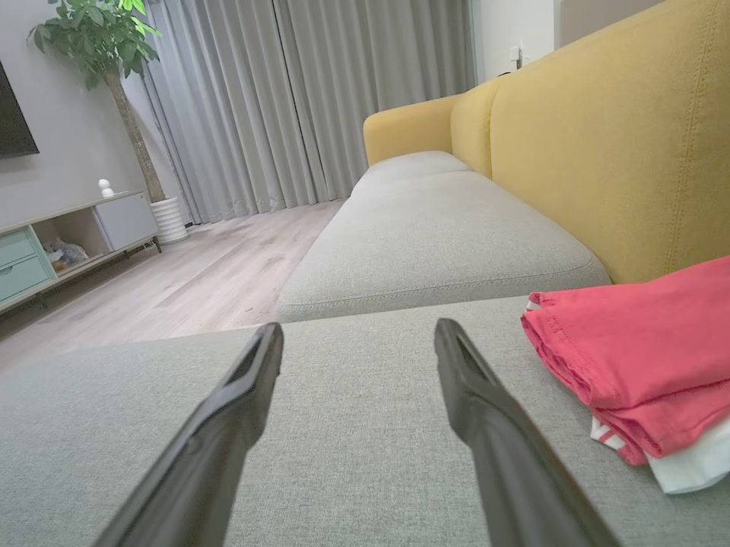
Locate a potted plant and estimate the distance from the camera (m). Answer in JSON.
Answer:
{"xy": [101, 37], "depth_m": 2.681}

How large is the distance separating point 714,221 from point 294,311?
1.914 feet

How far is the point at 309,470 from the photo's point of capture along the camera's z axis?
22.6 centimetres

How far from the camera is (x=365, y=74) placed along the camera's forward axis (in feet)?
11.225

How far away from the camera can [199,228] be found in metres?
3.716

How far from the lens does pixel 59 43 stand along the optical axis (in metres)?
2.586

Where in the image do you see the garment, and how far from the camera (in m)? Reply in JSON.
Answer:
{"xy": [687, 350], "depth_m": 0.208}

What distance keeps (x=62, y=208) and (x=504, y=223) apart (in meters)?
2.868

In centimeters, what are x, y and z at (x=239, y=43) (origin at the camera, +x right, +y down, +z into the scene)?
(-110.4, -202.5, 339.8)

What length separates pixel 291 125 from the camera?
361.2 centimetres

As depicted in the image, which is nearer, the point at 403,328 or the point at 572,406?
the point at 572,406

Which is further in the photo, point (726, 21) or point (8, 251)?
point (8, 251)

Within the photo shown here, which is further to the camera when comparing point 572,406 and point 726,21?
point 726,21

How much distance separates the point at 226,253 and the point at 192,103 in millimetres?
1964

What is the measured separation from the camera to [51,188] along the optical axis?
7.843 ft

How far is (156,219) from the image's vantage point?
10.166 feet

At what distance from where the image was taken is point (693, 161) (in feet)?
1.493

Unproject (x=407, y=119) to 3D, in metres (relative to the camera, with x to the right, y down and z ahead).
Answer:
(0.295, -1.059, 2.684)

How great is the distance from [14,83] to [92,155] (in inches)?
23.92
